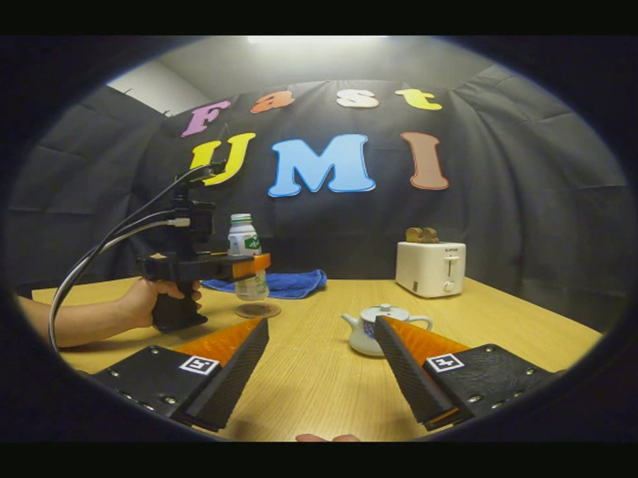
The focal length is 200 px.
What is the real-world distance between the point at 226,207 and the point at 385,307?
729 mm

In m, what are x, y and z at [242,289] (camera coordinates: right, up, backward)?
(-0.127, -0.093, -0.308)

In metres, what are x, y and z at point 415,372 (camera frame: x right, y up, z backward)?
(0.048, -0.071, -0.065)

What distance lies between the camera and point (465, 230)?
23.66 inches

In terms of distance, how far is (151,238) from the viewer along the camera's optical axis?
669mm

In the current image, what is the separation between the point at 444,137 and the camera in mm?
613

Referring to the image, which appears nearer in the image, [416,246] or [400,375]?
[400,375]

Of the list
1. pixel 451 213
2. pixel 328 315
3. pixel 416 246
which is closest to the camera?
pixel 328 315

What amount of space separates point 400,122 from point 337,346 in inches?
35.77

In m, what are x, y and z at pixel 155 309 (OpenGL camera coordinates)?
(-0.211, -0.098, -0.174)

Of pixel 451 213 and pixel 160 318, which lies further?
pixel 451 213

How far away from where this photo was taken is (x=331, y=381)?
160 millimetres

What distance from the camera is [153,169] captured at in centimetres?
62.9

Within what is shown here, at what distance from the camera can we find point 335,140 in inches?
26.86

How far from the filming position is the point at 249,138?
0.75 m

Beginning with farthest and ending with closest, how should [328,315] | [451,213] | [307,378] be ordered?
1. [451,213]
2. [328,315]
3. [307,378]

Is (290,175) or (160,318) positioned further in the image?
(290,175)

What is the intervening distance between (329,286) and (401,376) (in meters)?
0.52

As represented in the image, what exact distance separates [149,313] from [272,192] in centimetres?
62.8

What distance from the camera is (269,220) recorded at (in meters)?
0.71

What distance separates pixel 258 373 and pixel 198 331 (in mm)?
159

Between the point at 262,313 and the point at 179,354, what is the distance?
0.33 meters

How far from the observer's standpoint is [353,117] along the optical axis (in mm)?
675
